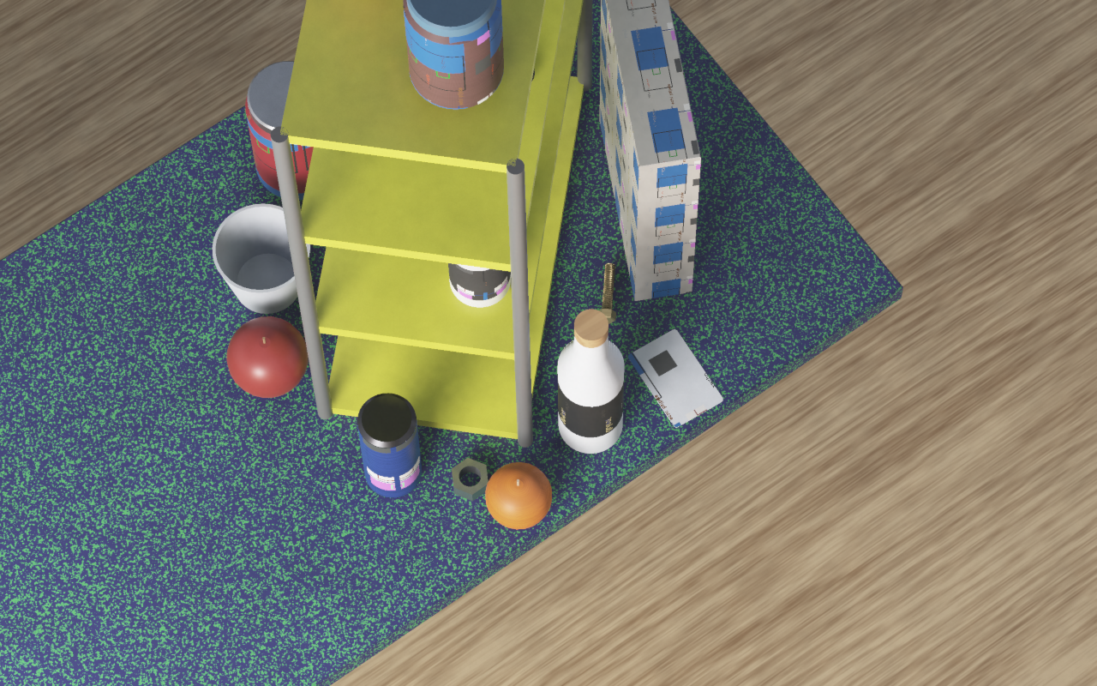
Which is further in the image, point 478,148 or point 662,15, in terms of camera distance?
point 662,15

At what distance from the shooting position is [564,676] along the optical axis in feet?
13.55

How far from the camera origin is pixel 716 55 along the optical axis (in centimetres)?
443.4

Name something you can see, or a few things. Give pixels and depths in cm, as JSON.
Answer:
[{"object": "bottle", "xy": [590, 386], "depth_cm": 334.0}, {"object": "box", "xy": [650, 145], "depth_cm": 327.9}]

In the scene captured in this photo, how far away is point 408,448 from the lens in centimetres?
336.4

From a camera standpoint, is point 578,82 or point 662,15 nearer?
point 662,15

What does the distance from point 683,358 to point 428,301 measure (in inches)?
12.16

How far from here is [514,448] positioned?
11.416 feet

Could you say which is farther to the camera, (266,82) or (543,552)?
(543,552)

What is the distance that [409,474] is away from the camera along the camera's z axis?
11.216ft

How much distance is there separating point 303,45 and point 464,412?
586 millimetres

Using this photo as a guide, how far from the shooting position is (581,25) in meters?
3.50

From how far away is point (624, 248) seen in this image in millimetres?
3558

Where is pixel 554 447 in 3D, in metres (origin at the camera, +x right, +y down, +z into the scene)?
(0.006, 0.097, 3.480)

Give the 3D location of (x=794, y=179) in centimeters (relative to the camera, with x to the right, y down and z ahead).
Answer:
(23.6, -15.6, 358.7)

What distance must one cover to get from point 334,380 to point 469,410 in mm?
129

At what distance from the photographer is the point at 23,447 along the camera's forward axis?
348.4cm

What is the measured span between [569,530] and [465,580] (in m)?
0.78
